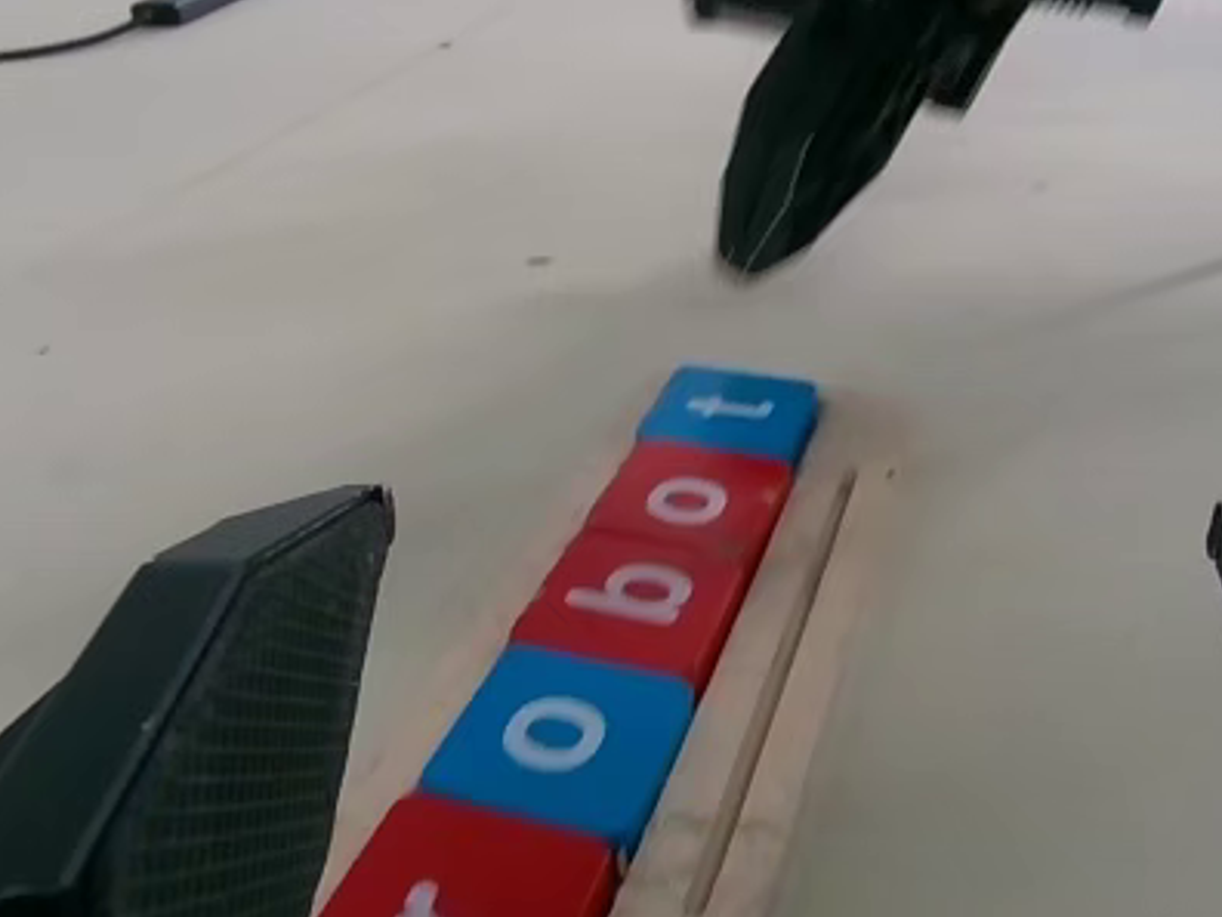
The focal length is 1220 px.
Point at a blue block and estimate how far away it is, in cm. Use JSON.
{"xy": [566, 739], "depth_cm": 18.3}
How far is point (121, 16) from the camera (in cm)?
63.2
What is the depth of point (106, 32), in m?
0.598
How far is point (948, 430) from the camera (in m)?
0.280
